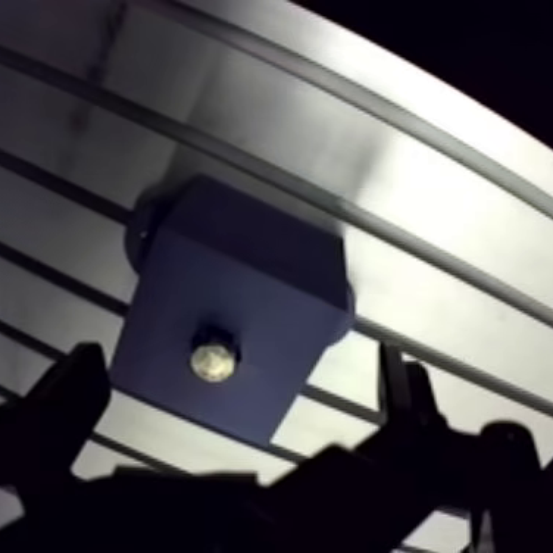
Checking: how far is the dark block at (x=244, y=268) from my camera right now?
19.7 cm
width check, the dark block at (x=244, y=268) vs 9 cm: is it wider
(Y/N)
N
